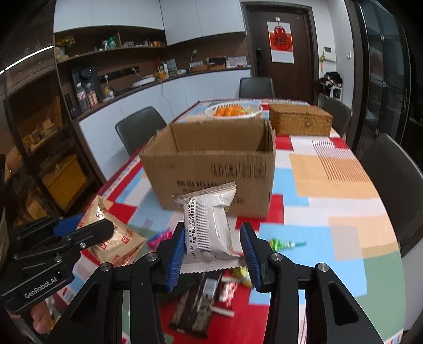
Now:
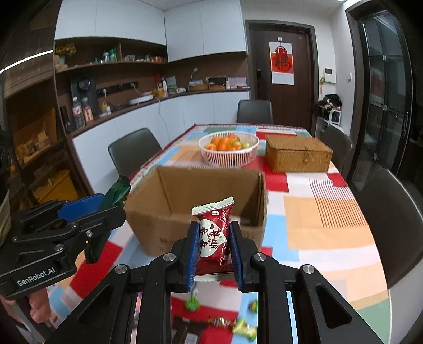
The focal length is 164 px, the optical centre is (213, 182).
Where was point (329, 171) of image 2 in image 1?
[331, 136]
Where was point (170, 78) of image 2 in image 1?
[170, 61]
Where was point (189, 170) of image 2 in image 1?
[201, 123]
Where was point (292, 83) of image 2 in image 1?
[292, 61]
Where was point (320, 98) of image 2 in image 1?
[320, 76]
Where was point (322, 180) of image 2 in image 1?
[325, 141]
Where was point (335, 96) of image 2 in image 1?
[335, 73]
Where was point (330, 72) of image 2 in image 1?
[329, 50]
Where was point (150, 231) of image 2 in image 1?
[167, 174]
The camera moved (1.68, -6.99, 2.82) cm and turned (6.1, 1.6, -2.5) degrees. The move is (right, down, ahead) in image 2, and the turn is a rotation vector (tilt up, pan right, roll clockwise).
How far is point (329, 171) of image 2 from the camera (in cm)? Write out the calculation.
In image 1: (331, 136)
Lens distortion: too large to triangulate
Depth ≈ 53.7 cm
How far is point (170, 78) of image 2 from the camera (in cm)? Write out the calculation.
In image 1: (170, 61)
Lens distortion: too large to triangulate
Depth ≈ 202.4 cm
